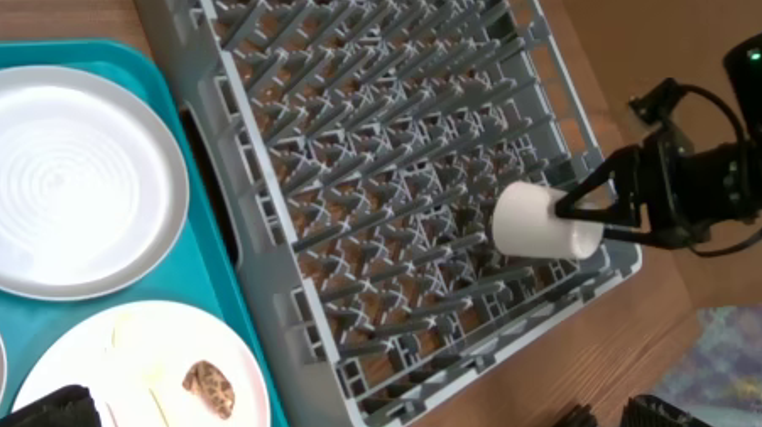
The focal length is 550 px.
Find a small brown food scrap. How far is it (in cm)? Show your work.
Pixel: (206, 382)
Edges: (190, 368), (232, 404)
Span in the image = sqrt((232 - 190)^2 + (404 - 368)^2) = 55 px
Real span: about 4.5 cm
Depth = focal length * real span / span in the image = 550 * 4.5 / 55 = 45.0 cm
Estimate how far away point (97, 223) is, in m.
0.433
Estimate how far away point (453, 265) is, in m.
0.623
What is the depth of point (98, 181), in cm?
44.2
